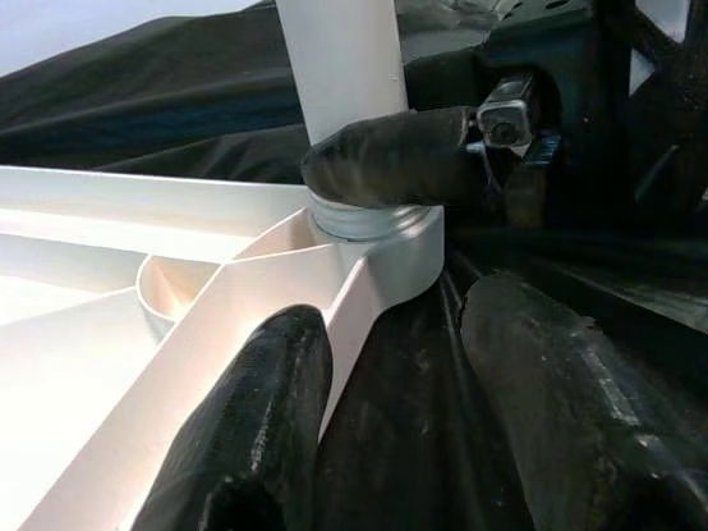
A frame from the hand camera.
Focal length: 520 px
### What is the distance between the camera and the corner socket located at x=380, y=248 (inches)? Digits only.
6.7

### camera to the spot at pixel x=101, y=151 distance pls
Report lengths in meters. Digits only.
0.332

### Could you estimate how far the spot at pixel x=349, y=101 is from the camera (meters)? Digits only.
0.153

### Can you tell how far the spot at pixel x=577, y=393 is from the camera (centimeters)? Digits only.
6.3

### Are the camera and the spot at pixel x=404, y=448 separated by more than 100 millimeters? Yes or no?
Yes.

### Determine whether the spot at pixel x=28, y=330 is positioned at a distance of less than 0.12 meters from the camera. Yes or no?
No.

